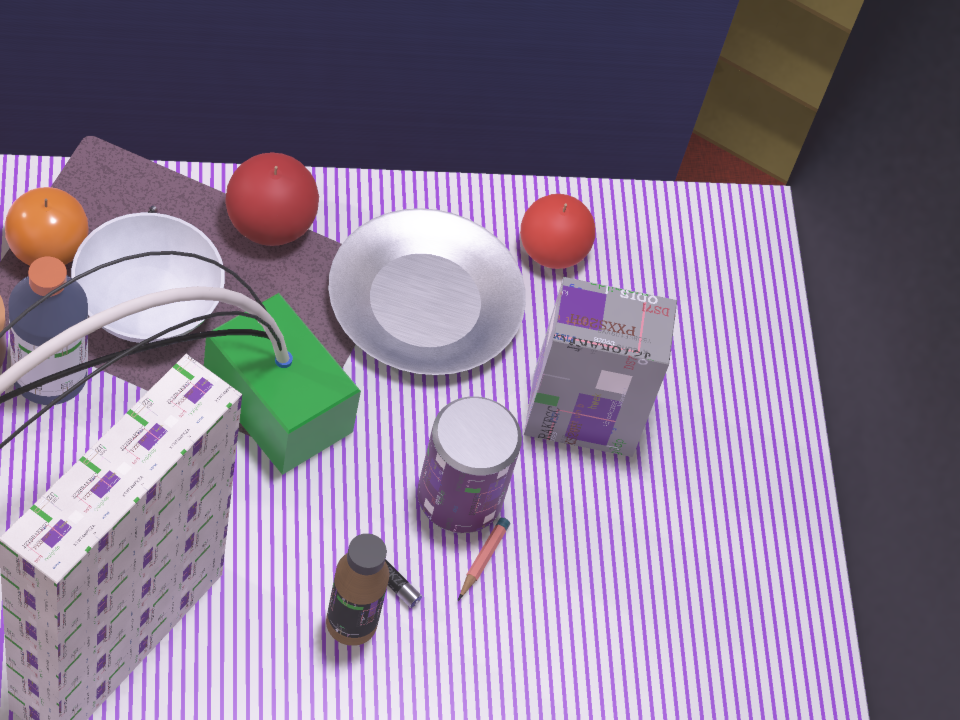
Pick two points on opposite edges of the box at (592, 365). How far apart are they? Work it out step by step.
Real size ≈ 10.7 cm
Opposite edges: (539, 355), (662, 380)
Apparent size = √((662 - 539)² + (380 - 355)²) = 126 px
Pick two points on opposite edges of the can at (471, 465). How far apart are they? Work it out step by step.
Real size ≈ 7.1 cm
Opposite edges: (426, 454), (511, 475)
Apparent size = √((511 - 426)² + (475 - 454)²) = 88 px
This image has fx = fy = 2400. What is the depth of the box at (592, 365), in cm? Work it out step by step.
Depth = focal length × real size / apparent size = 2400 × 10.7 / 126 = 203.8 cm
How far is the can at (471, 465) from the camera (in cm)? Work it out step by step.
Depth = focal length × real size / apparent size = 2400 × 7.1 / 88 = 193.6 cm
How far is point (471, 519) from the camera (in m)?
2.003
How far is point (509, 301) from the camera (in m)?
2.140
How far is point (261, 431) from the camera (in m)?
2.019
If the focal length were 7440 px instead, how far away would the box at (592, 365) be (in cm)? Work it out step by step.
Depth = focal length × real size / apparent size = 7440 × 10.7 / 126 = 631.8 cm
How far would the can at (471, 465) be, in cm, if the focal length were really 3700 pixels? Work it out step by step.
Depth = focal length × real size / apparent size = 3700 × 7.1 / 88 = 298.5 cm
